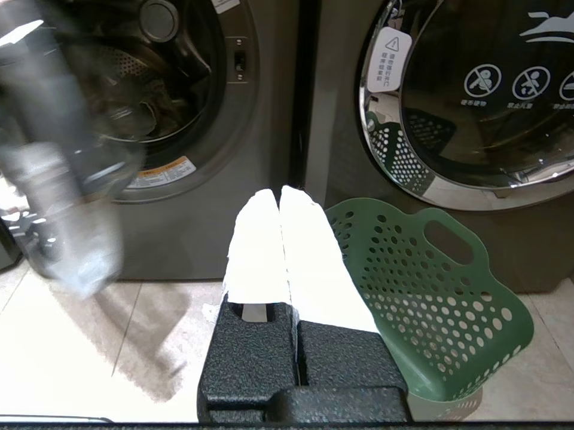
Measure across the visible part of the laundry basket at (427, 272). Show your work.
True size ≈ 35.0 cm
Edge pixels: (394, 207), (484, 381)
Size in the image = √((484 - 394)² + (381 - 207)²) = 196 px
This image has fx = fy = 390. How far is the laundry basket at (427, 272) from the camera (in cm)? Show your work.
Depth = focal length · true size / size in the image = 390 · 35.0 / 196 = 69.6 cm
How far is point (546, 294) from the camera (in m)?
1.007
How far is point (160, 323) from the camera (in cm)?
95.7
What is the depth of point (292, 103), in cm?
73.3
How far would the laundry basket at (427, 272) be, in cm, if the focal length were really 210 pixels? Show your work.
Depth = focal length · true size / size in the image = 210 · 35.0 / 196 = 37.5 cm
